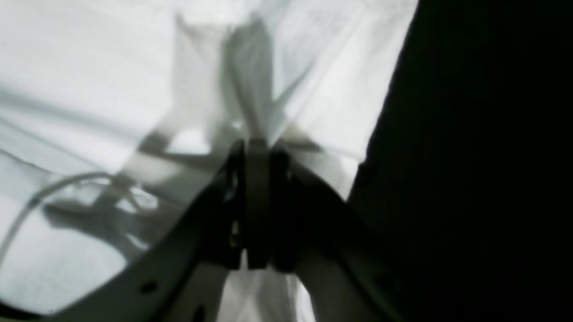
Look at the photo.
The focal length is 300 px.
The camera sees pixel (x=423, y=63) at a depth of 22.4 centimetres.
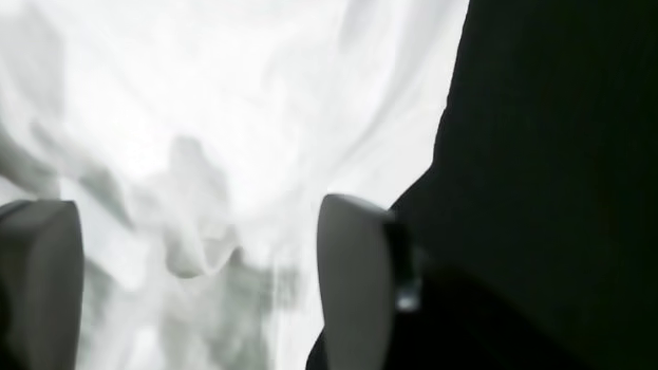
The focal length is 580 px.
The camera sees pixel (x=420, y=135) at a depth of 29.0 centimetres.
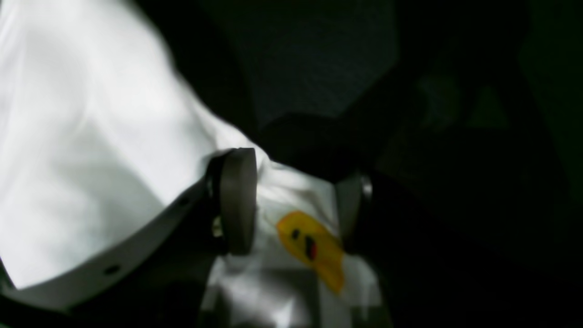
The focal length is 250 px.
The camera sees pixel (x=227, y=191) at a depth of 8.0 centimetres.
